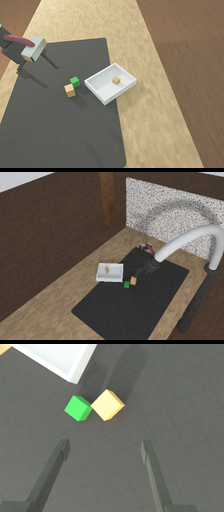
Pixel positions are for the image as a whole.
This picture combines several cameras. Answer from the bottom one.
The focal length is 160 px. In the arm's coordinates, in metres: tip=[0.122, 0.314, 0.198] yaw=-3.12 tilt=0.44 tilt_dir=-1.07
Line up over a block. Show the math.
Block: pixel (107, 405)
Spot straight below the gripper: (122, 430)
Offset right in the image ≈ -0.015 m
Offset up in the image ≈ 0.039 m
Image right, in the arm's axes = (cos(yaw), sin(yaw)) = (cos(-3.12), sin(-3.12)) = (-1.000, -0.022)
Image up, in the arm's axes = (-sin(yaw), cos(yaw)) = (0.022, -1.000)
Move = offset right × image right + offset up × image up = -0.015 × (-1.000, -0.022) + 0.039 × (0.022, -1.000) = (0.016, -0.039) m
New position = tip + move = (0.122, 0.314) + (0.016, -0.039) = (0.138, 0.275) m
Length of the move = √(0.016² + (-0.039)²) = 0.042 m
Lined up to begin with (within 0.02 m)? 0.042 ≥ 0.02, so no
